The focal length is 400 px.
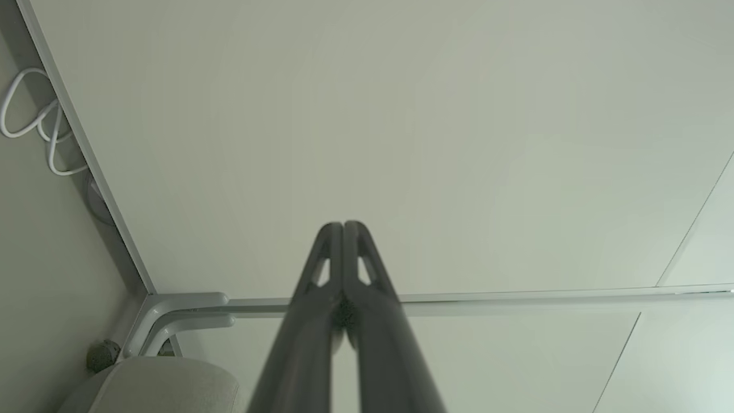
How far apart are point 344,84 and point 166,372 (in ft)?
1.910

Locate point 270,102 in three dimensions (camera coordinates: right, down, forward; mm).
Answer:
(-161, -176, 659)

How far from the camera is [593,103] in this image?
2.231ft

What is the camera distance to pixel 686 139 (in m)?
0.719

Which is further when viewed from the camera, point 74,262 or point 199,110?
point 74,262

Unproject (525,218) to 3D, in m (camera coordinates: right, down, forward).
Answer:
(0.324, 0.024, 0.814)

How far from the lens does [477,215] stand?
0.807 m

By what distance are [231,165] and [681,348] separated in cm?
118.4

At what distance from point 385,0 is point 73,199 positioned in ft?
2.264

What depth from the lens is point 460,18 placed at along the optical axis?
599mm

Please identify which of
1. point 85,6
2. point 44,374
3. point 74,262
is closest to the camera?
point 85,6

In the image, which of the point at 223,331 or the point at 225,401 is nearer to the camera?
the point at 225,401

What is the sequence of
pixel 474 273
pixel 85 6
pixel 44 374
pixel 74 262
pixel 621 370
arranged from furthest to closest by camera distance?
pixel 621 370, pixel 474 273, pixel 74 262, pixel 44 374, pixel 85 6

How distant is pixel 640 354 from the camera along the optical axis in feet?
3.366

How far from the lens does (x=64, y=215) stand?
2.368ft

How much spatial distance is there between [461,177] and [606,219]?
327 mm

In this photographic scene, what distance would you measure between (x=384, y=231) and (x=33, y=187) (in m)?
0.641

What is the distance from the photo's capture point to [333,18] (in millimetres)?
591

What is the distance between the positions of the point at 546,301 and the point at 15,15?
1193 millimetres

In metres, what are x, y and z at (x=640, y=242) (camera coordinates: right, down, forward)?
(0.590, 0.078, 0.858)

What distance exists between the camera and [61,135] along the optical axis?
71.5cm

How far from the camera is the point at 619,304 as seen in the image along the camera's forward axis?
93.1 centimetres

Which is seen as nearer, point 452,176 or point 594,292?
point 452,176
